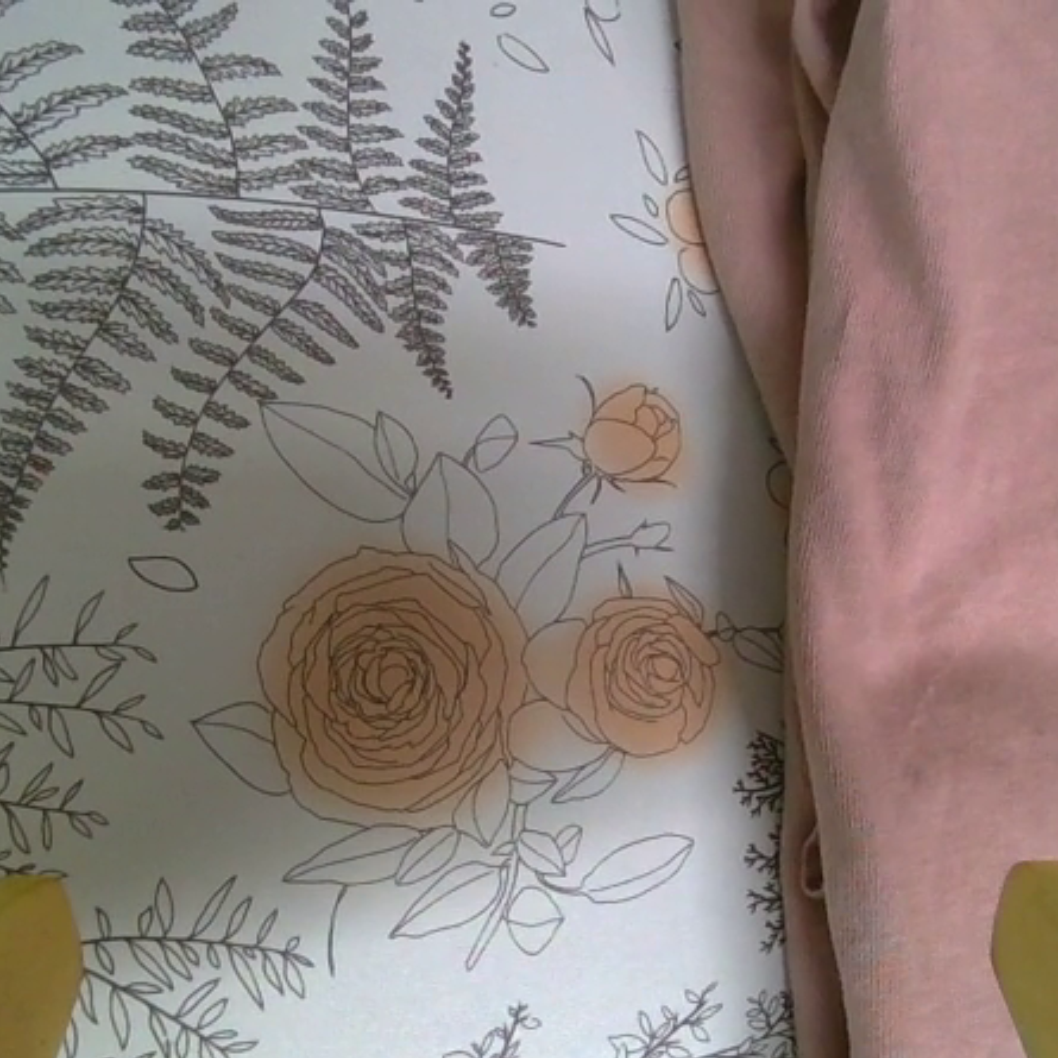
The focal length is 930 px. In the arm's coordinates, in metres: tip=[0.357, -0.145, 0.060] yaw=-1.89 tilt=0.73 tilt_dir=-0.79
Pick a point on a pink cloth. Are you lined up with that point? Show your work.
Pink cloth: at (1014, 379)
Where the gripper would land, going straight down: (419, 862)
Error right in the picture ~ 0.097 m
Error up in the picture ~ 0.076 m
Picture right, in the arm's axes = (cos(yaw), sin(yaw)) = (cos(-1.89), sin(-1.89)) = (-0.314, -0.949)
Picture up, in the arm's axes = (-sin(yaw), cos(yaw)) = (0.949, -0.314)
Move = error right * picture right + error up * picture up = 0.097 * (-0.314, -0.949) + 0.076 * (0.949, -0.314) = (0.042, -0.116) m
Target = tip + move = (0.357, -0.145) + (0.042, -0.116) = (0.399, -0.261) m
Length of the move = sqrt(0.042**2 + (-0.116)**2) = 0.123 m
Lined up (within 0.02 m)? 0.123 >= 0.02, so no
